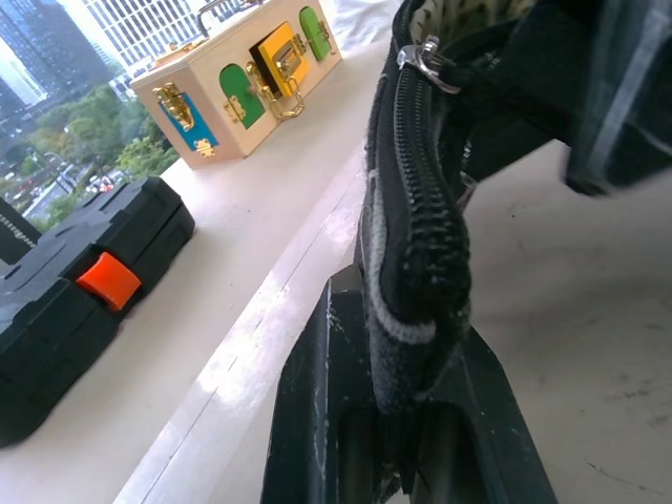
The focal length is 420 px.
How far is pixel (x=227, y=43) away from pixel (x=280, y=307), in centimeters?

32.5

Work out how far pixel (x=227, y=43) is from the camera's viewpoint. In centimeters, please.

43.1

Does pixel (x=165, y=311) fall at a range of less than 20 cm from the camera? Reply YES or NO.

NO

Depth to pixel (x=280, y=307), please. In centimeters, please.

23.9

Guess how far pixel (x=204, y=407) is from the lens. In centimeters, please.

20.4

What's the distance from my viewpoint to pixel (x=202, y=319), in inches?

10.4

